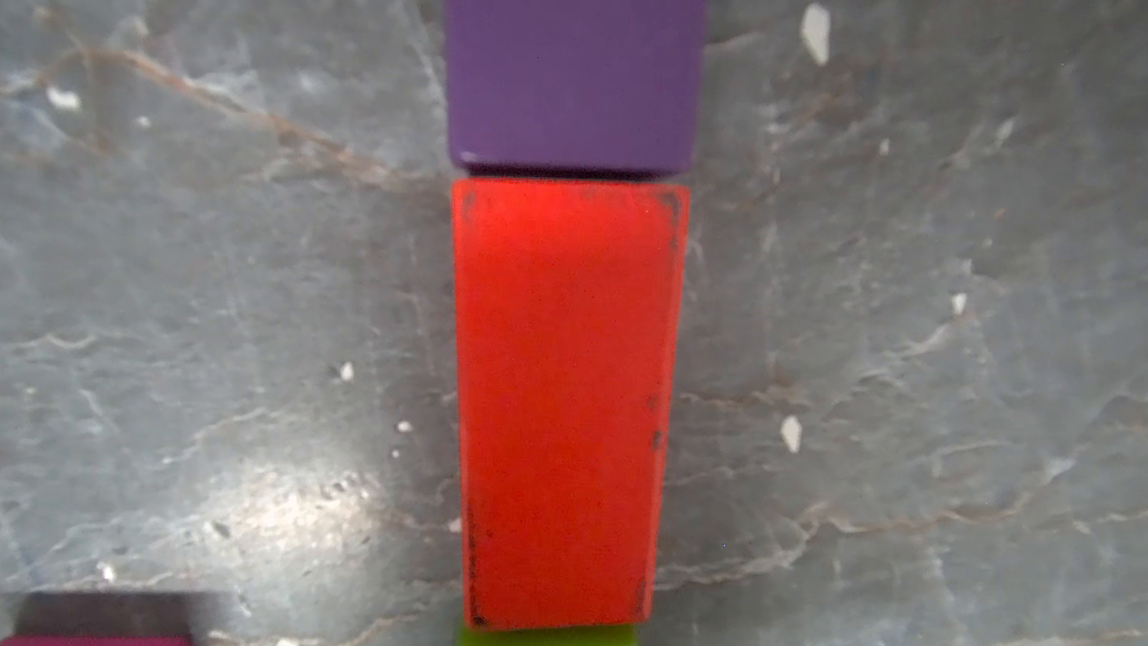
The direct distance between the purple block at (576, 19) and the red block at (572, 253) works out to 2.3 centimetres.
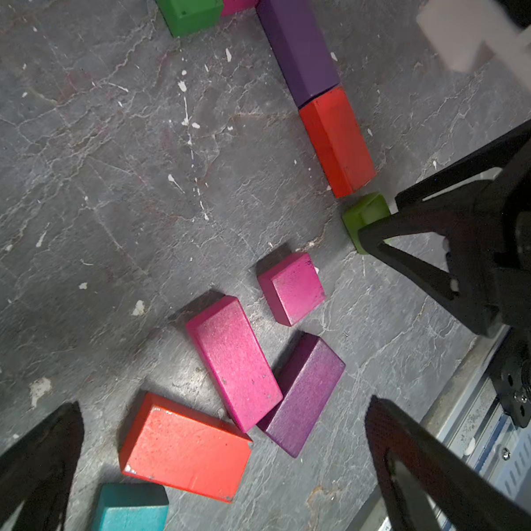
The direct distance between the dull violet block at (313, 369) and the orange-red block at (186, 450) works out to 8.2 centimetres.
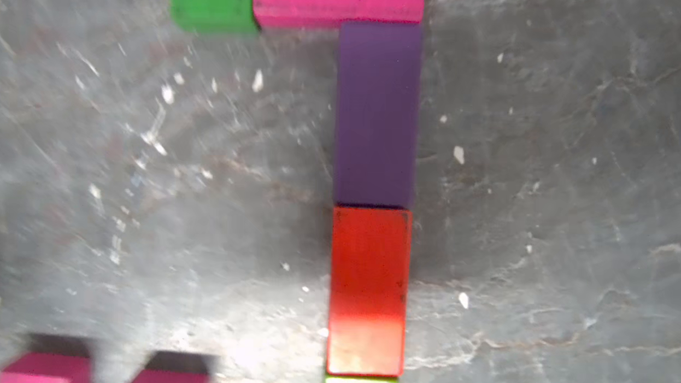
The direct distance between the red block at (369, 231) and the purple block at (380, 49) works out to 6.1 centimetres.
